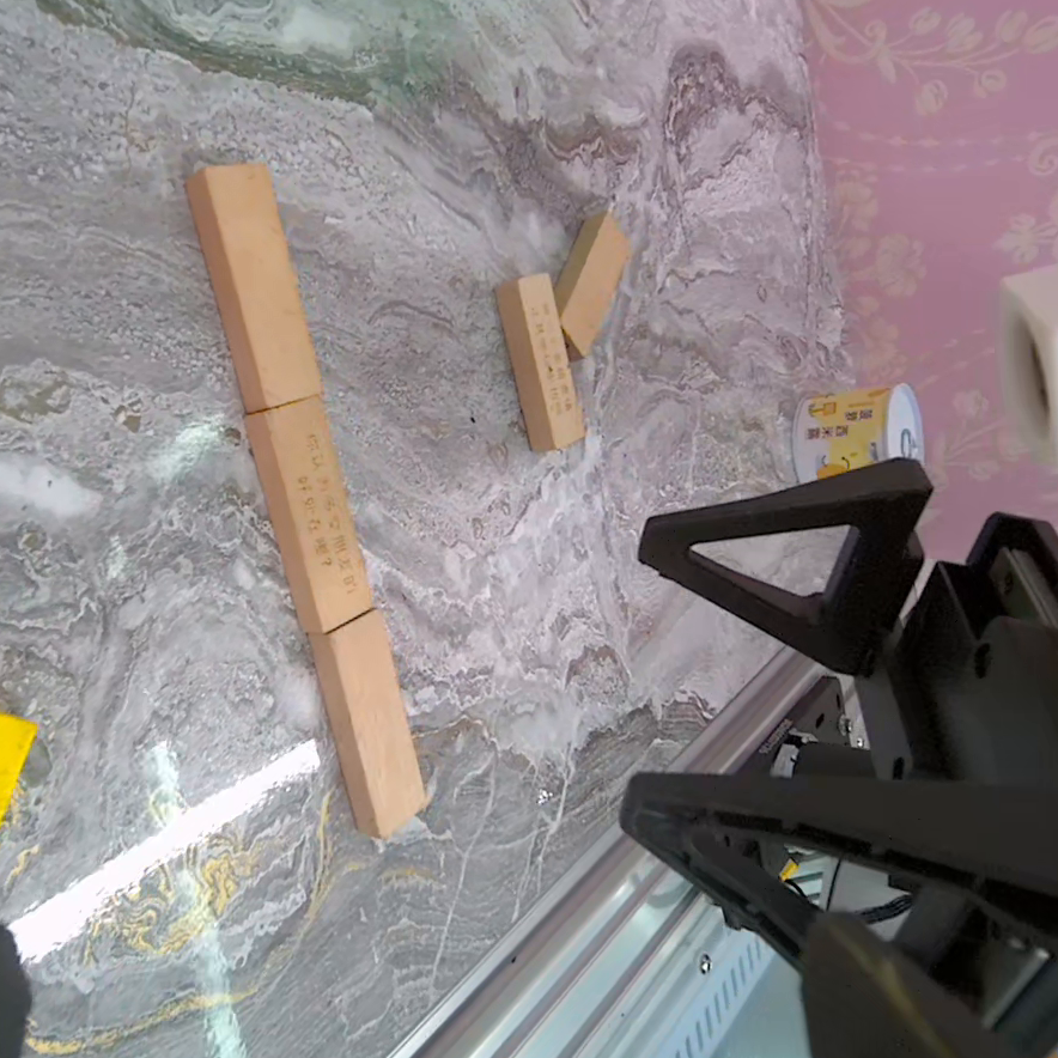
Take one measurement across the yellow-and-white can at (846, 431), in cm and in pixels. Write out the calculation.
Real size ≈ 8.7 cm
Endpoints: (793, 442), (921, 417)
Size in pixels = √((921 - 793)² + (442 - 417)²) = 130 px
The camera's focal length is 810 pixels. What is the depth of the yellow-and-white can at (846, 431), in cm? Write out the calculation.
Depth = focal length × real size / size in pixels = 810 × 8.7 / 130 = 54.2 cm
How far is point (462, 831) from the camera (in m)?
0.339
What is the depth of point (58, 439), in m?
0.236
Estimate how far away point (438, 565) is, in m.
0.337
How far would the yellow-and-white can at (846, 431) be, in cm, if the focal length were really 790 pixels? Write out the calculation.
Depth = focal length × real size / size in pixels = 790 × 8.7 / 130 = 52.9 cm
